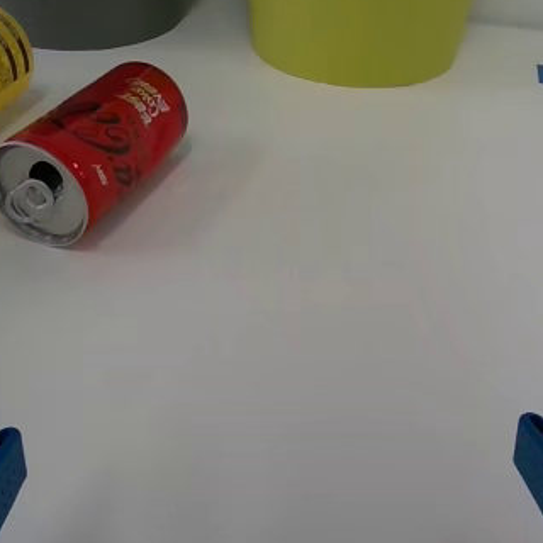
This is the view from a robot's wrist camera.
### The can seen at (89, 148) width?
roughly 0.051 metres

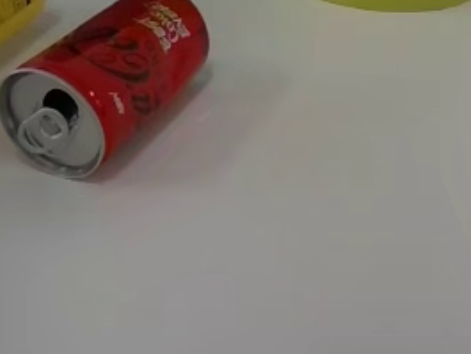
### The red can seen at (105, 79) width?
roughly 0.052 metres

